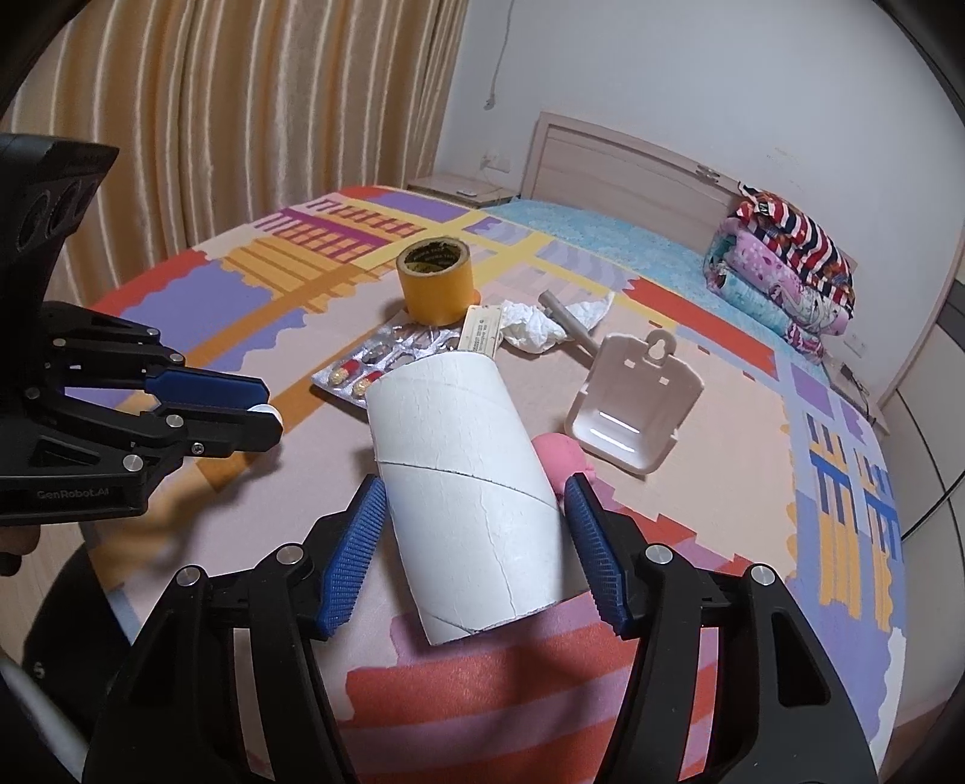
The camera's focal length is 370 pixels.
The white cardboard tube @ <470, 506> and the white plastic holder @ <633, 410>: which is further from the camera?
white plastic holder
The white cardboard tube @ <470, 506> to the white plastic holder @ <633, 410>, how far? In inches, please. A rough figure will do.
4
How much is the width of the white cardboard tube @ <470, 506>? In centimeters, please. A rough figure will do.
5
